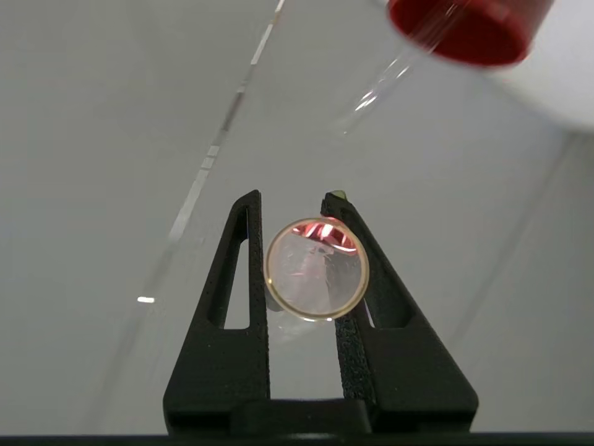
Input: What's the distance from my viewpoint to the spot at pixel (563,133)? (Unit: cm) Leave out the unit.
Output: 54.8
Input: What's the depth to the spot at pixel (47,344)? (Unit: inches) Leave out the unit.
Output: 17.1
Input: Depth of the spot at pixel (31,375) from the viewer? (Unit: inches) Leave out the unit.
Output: 17.3
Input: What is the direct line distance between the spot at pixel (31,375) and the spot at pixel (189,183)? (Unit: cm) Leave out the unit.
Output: 29.4
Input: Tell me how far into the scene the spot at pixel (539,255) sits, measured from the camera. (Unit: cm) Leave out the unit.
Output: 59.6
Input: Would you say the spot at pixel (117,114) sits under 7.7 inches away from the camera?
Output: Nope
